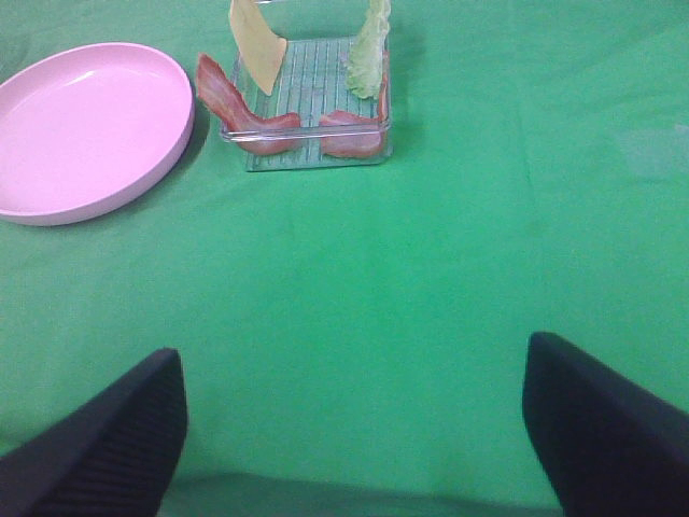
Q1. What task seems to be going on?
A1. moving food items between containers

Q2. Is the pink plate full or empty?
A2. empty

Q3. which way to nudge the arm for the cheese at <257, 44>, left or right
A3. For the cheese at <257, 44>, it's left.

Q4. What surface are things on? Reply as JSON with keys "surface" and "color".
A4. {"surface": "cloth-covered table", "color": "green"}

